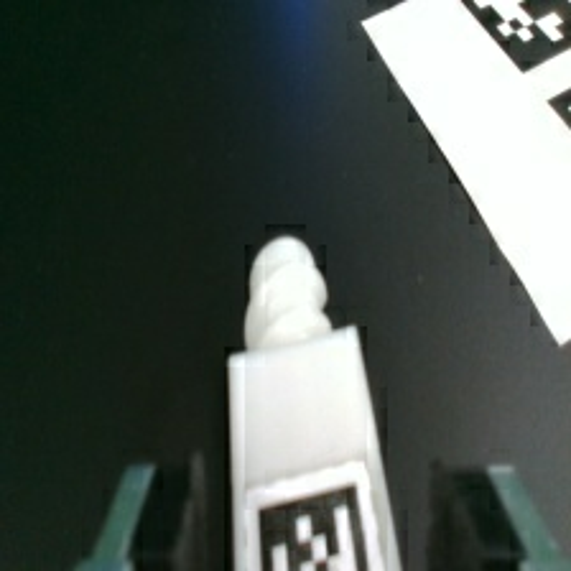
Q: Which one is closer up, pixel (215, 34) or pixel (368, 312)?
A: pixel (368, 312)
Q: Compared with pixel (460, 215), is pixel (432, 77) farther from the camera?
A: yes
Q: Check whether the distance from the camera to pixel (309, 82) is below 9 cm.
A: no
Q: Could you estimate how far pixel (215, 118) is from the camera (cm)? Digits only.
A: 18.4
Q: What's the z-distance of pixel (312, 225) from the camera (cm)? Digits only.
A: 15.2
